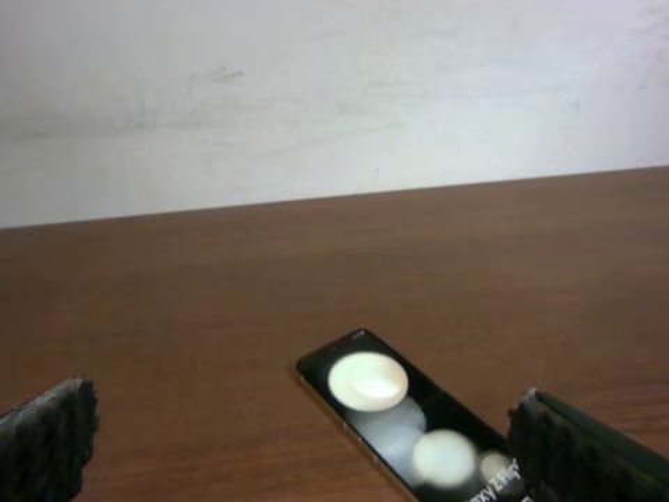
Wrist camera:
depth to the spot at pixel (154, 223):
57.8 centimeters
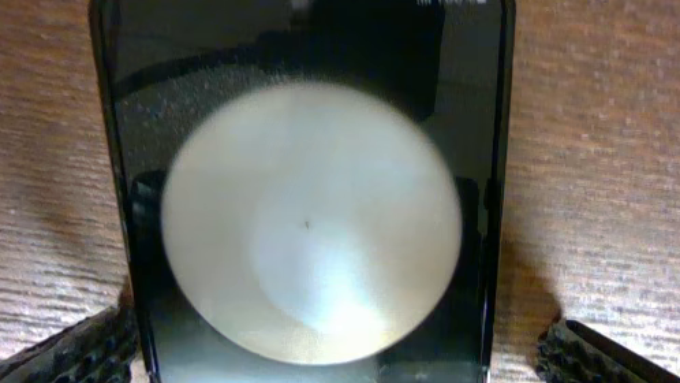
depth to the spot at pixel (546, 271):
9.3 centimeters
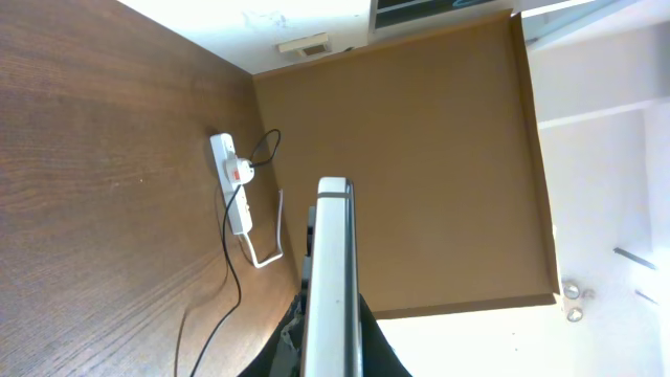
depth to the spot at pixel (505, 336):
259.5 centimeters
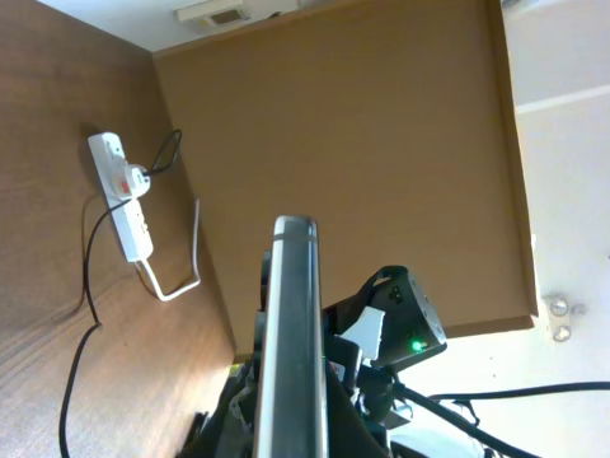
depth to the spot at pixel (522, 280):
101.4 centimeters
